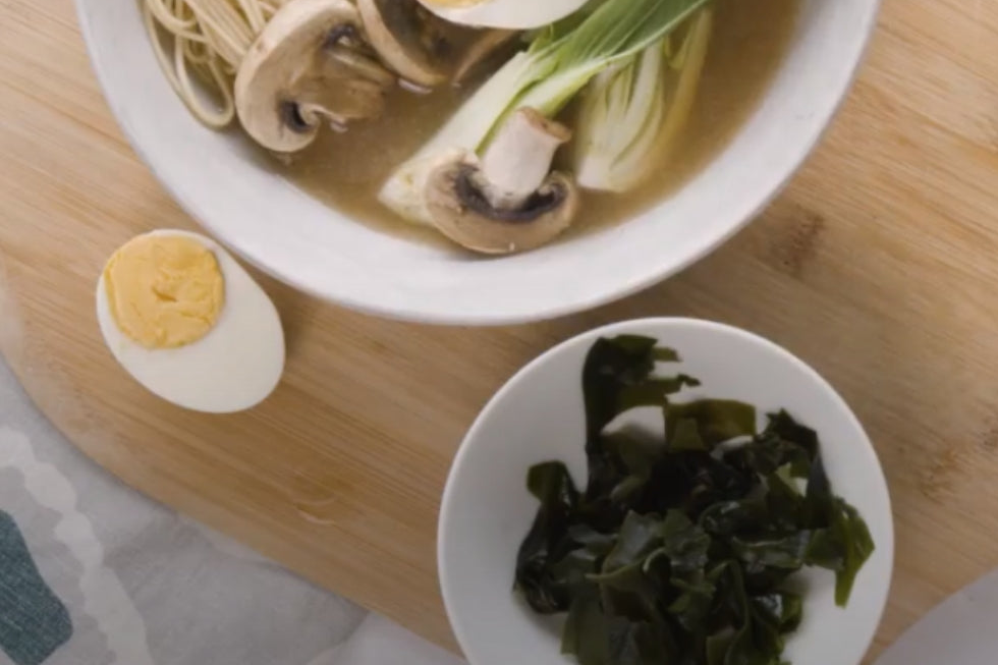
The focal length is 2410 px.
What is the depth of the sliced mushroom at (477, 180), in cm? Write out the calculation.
Edges: (423, 194), (579, 194)
Physical size: about 4.1 cm
Apparent size = 579 - 423 = 156 px
Distance from the camera = focal length * physical size / apparent size = 2410 * 4.1 / 156 = 63.3 cm
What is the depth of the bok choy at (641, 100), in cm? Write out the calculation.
Edges: (688, 18), (630, 191)
Physical size: about 4.8 cm
Apparent size = sqrt((688 - 630)^2 + (191 - 18)^2) = 182 px
Distance from the camera = focal length * physical size / apparent size = 2410 * 4.8 / 182 = 63.6 cm
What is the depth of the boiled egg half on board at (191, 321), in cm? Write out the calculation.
Edges: (97, 321), (281, 321)
Physical size: about 4.7 cm
Apparent size = 281 - 97 = 184 px
Distance from the camera = focal length * physical size / apparent size = 2410 * 4.7 / 184 = 61.6 cm
